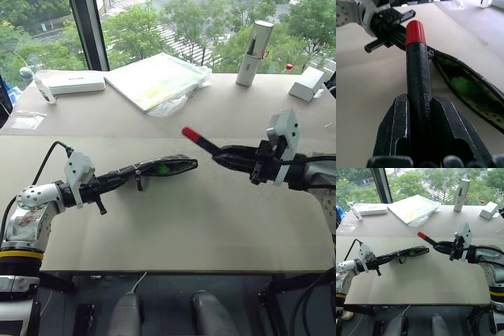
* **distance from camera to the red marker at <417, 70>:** 10.1 cm
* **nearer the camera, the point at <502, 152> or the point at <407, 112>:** The point at <407, 112>
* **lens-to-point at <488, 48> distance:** 35.9 cm
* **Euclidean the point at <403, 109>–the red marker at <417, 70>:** 3.8 cm
